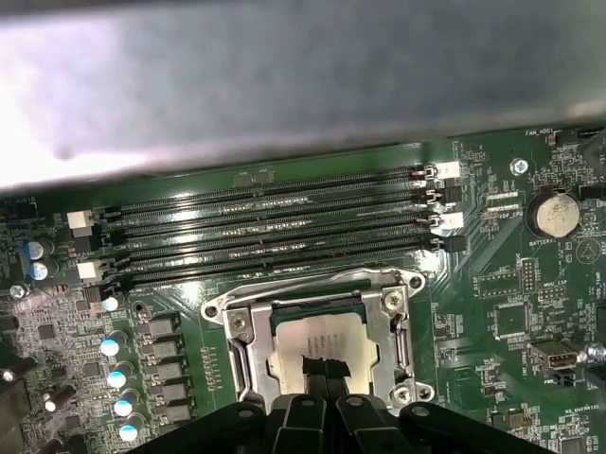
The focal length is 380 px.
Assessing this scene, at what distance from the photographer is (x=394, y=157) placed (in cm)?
16.6

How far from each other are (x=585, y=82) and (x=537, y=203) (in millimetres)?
53

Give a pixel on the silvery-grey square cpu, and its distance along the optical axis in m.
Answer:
[317,345], 0.170 m

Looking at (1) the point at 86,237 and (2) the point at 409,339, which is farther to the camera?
(2) the point at 409,339

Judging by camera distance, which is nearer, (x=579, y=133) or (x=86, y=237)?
(x=86, y=237)

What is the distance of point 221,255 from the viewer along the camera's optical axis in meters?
0.169

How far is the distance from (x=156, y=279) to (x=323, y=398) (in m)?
0.092

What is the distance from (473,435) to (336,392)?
4.8cm

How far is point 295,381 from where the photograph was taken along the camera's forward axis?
17.3cm

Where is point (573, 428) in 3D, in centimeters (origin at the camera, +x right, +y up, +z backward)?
(14.1, -10.2, -19.2)

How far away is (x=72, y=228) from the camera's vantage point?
0.149m

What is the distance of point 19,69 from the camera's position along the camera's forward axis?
149mm

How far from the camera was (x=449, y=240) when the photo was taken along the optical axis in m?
0.163

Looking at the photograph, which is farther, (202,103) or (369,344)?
(369,344)

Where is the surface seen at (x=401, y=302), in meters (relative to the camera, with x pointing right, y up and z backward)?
(0.046, -0.032, -0.172)

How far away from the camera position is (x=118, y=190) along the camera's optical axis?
0.537ft

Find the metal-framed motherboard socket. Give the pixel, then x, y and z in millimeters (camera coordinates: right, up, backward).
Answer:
[393, 331], at (42, -46, -173)

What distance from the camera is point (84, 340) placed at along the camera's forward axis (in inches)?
6.80

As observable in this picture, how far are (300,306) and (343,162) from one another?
6.8cm
